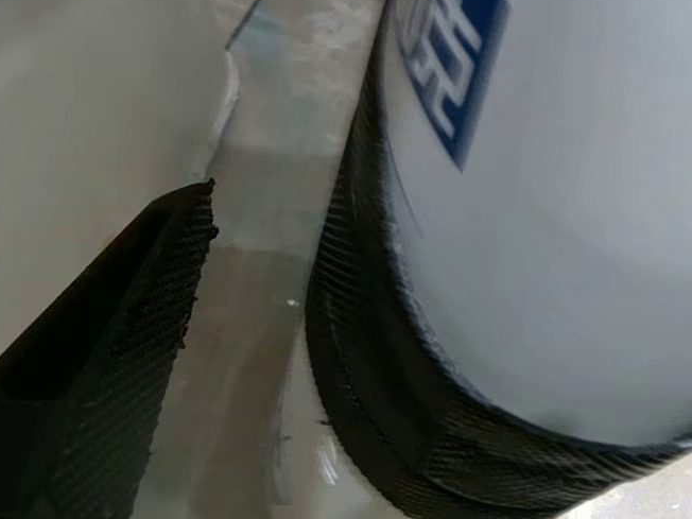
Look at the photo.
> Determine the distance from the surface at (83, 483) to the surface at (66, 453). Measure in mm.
About 7 millimeters.
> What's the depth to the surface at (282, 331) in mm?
About 281 millimeters.
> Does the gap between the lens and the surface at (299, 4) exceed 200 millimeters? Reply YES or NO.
YES.
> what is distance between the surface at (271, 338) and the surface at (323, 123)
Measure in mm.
About 119 millimeters.
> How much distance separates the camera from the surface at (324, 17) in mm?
About 381 millimeters.
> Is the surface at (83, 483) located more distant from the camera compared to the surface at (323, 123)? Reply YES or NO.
NO.
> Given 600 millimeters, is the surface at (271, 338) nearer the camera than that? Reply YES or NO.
YES.
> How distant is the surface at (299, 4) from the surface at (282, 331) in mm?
About 199 millimeters.
